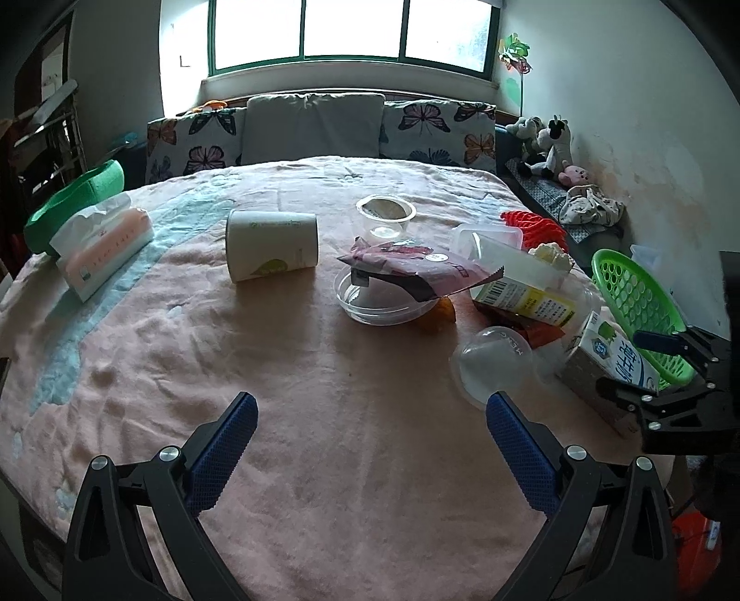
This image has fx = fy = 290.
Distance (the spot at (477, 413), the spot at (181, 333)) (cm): 26
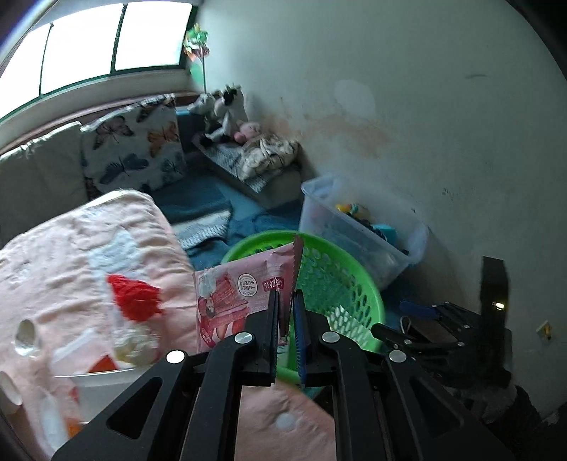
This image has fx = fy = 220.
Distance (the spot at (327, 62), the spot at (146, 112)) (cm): 89
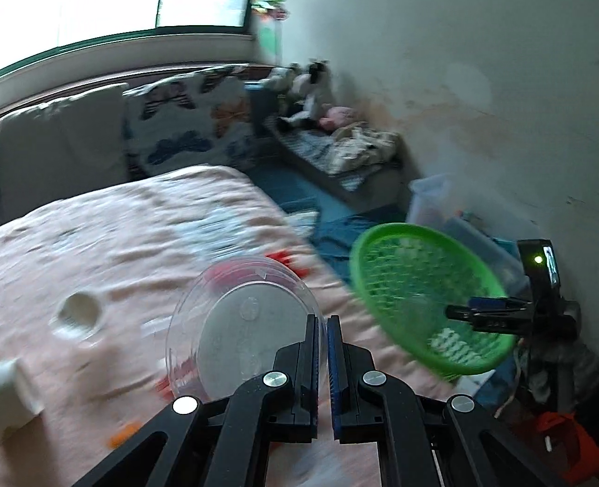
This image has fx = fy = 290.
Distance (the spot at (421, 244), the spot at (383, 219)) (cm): 60
